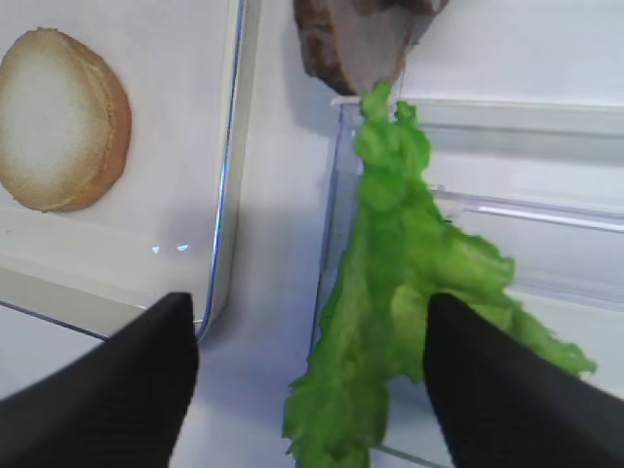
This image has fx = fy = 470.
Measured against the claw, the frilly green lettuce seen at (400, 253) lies right.
